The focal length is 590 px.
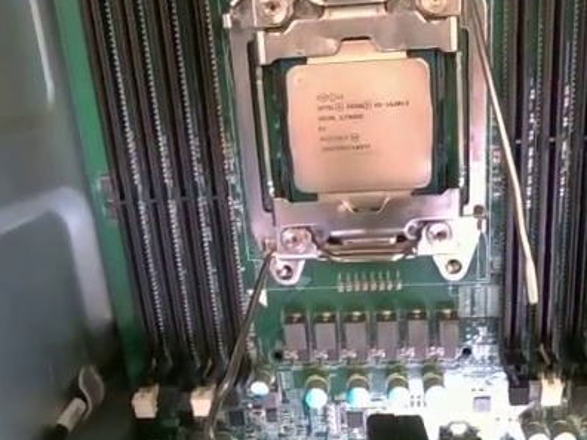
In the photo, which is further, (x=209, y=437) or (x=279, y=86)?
(x=209, y=437)

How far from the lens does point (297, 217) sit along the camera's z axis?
18.5cm

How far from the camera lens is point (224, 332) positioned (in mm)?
206

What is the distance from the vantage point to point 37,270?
7.03 inches

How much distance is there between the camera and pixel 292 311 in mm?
202

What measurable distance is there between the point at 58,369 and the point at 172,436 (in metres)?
0.059

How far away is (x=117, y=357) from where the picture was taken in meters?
0.215

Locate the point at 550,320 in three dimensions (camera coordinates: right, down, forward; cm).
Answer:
(8.5, 3.3, 18.4)

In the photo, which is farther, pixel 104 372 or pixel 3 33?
pixel 104 372

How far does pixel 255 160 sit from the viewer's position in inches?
7.49

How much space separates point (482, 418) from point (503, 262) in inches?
2.40

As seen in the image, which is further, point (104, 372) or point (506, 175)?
point (104, 372)

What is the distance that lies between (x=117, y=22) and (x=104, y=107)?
0.026 metres

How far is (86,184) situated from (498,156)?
13.4cm

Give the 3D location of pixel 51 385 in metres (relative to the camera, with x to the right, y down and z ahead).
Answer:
(-0.073, 0.051, 0.182)

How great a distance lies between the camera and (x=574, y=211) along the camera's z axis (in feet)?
0.577

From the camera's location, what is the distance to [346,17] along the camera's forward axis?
0.170 metres
